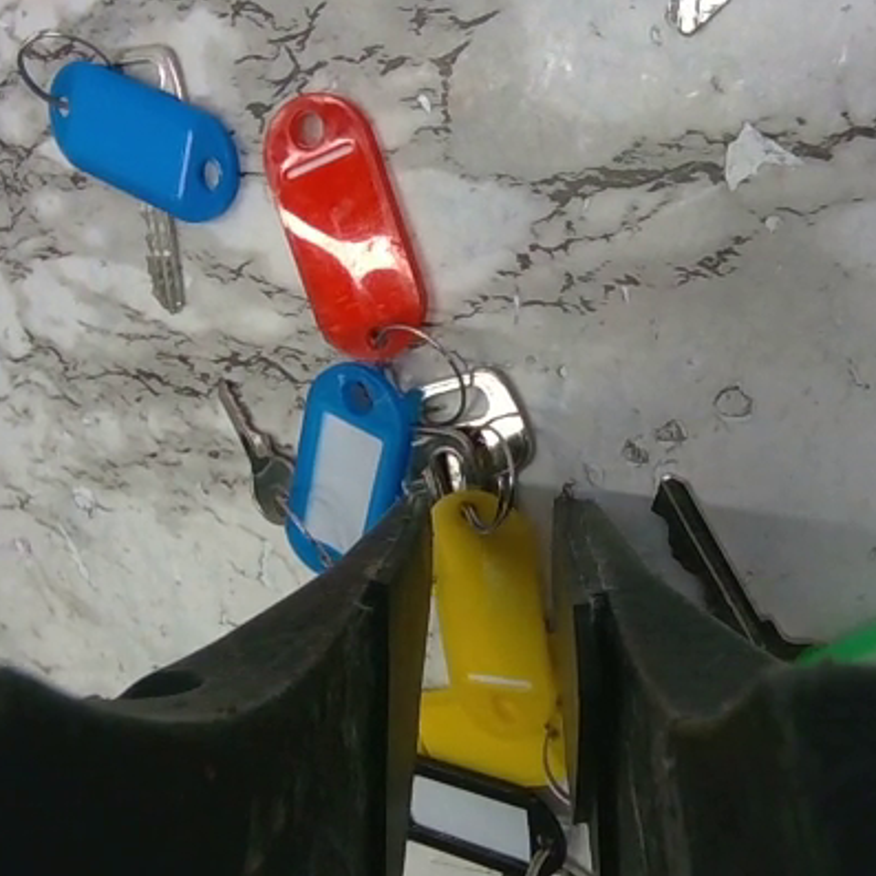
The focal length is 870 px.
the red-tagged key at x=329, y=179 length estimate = 4.8 centimeters
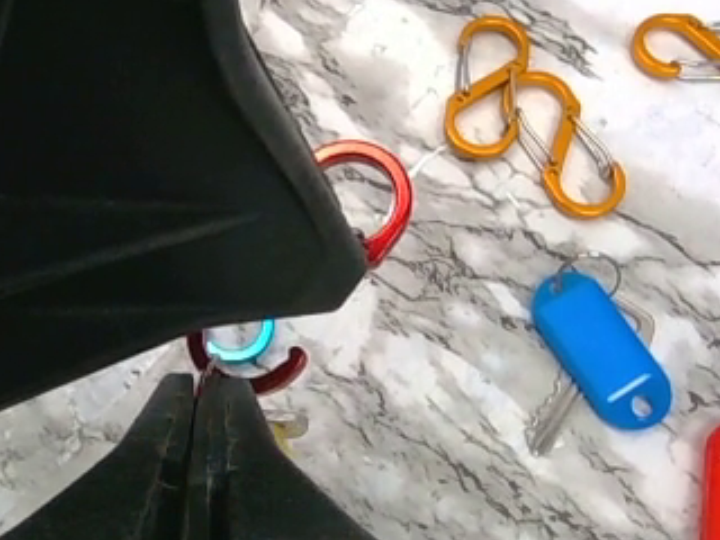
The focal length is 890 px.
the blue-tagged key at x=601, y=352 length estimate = 4.8 centimeters
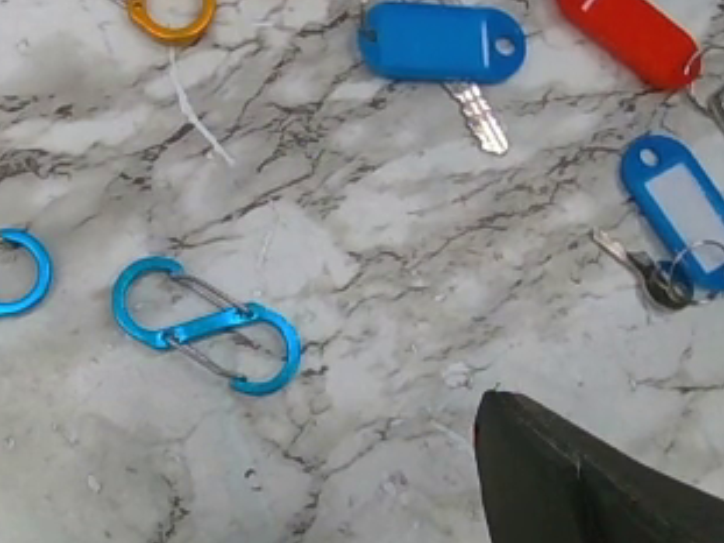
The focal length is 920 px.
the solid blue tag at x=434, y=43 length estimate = 4.8 centimeters
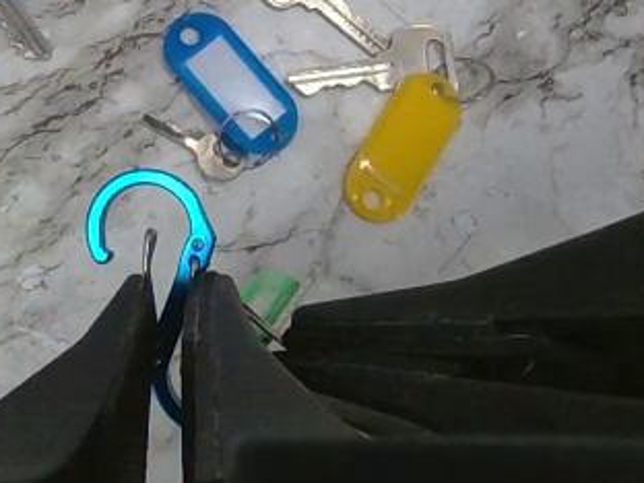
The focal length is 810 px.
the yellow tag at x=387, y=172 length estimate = 4.9 centimeters
